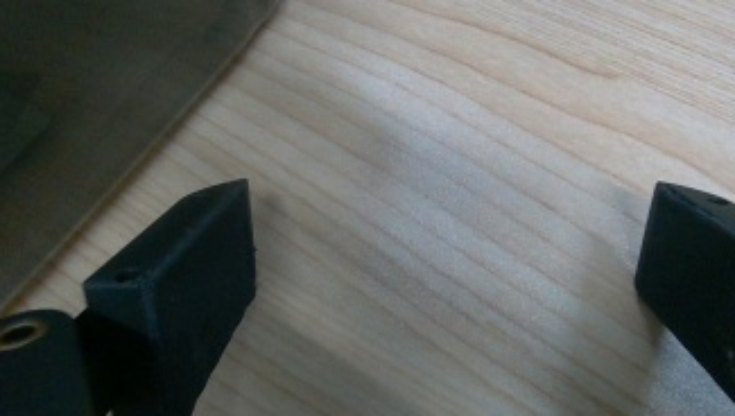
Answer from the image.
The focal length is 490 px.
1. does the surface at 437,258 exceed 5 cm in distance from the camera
yep
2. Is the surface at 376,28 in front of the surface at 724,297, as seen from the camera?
nope
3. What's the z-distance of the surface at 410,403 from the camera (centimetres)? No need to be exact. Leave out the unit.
9
